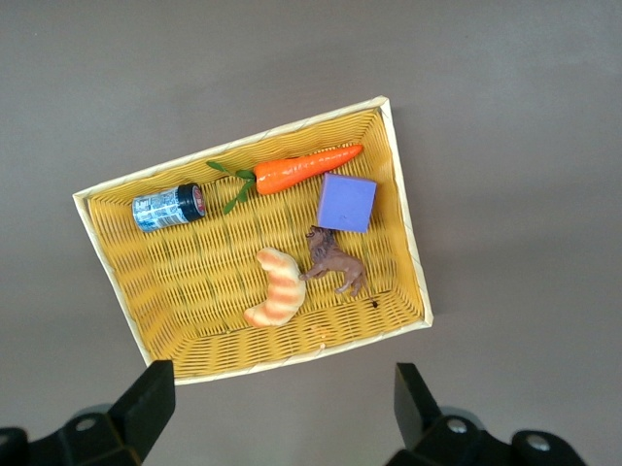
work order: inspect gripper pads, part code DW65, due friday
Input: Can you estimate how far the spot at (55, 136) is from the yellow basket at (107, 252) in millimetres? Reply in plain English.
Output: roughly 174 mm
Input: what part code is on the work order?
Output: the part code is DW65.
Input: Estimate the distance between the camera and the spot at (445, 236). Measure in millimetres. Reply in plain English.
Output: Its depth is about 518 mm.
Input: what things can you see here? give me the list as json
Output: ["woven basket", "carrot", "small can", "purple block", "brown animal figurine", "croissant", "robot gripper"]
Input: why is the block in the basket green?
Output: the block is actually purple, not green.
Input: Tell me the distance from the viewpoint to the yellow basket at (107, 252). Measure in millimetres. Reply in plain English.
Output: The camera is 470 mm from the yellow basket at (107, 252).
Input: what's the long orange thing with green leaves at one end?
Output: it's a carrot, probably a toy one.
